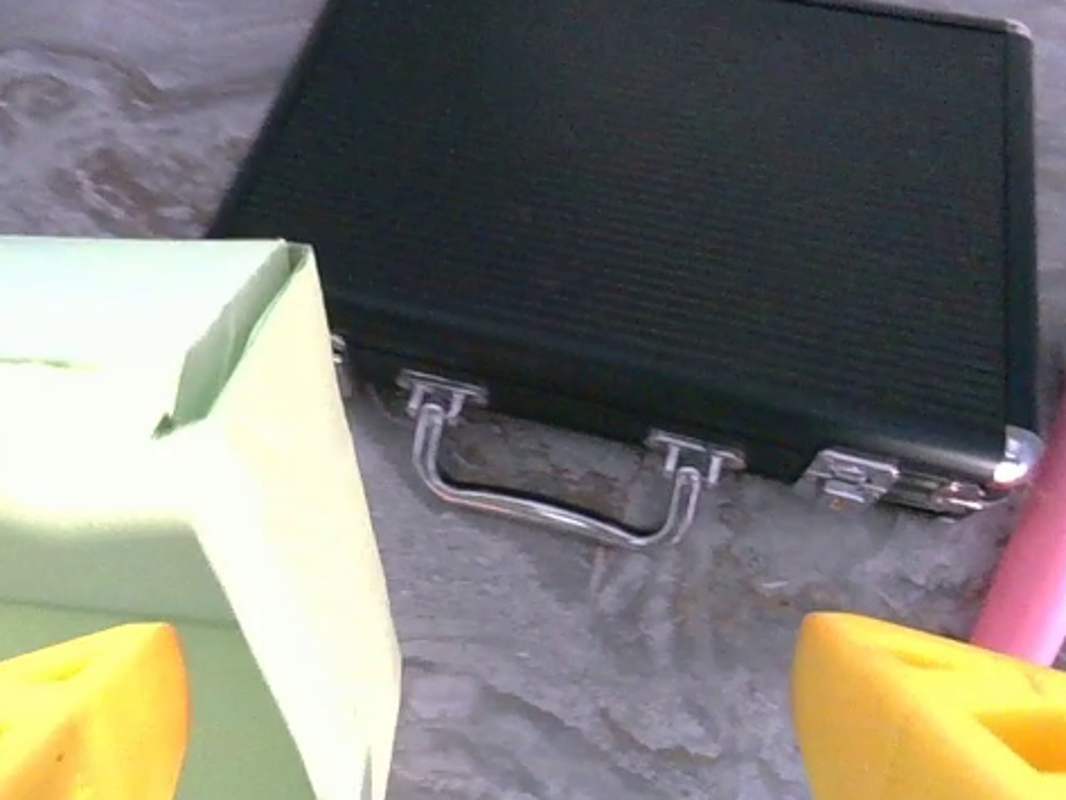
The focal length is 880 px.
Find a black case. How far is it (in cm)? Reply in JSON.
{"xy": [659, 217], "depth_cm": 32.0}
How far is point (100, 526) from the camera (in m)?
0.18
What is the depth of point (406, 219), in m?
0.33
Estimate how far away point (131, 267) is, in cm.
11.7
